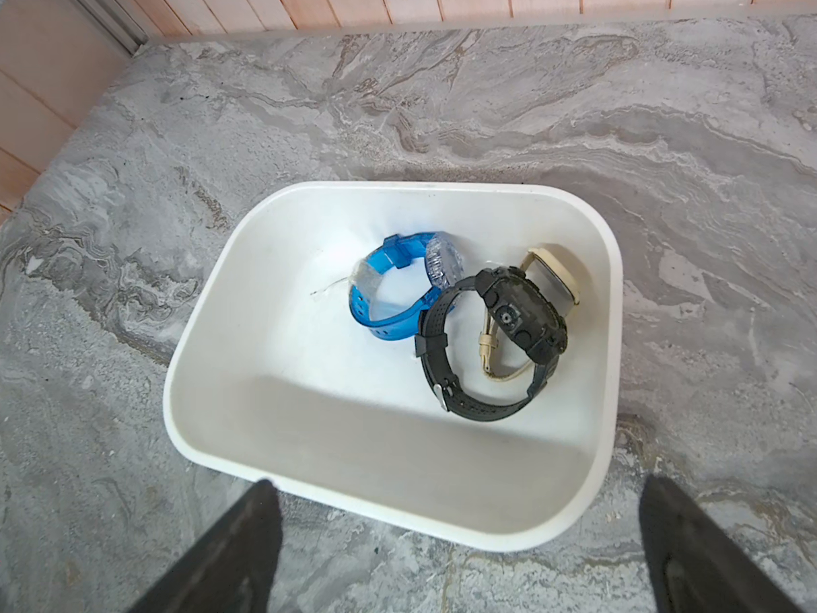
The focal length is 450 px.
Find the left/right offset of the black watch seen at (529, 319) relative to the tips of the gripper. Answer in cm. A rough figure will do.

right 3 centimeters

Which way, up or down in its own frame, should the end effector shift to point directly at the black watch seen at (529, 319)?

down

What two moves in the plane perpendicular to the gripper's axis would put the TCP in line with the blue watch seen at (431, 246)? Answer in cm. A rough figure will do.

left 2 centimeters; down 4 centimeters

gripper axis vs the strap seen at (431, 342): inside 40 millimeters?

no

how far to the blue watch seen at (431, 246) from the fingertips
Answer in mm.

198 millimeters

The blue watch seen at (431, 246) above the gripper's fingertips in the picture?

yes

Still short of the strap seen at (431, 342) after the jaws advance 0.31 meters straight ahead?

no

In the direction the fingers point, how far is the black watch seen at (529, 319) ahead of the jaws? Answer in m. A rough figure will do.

0.12 meters

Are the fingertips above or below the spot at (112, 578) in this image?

above

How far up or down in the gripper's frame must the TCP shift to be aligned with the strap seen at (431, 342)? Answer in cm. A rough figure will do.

down 7 centimeters

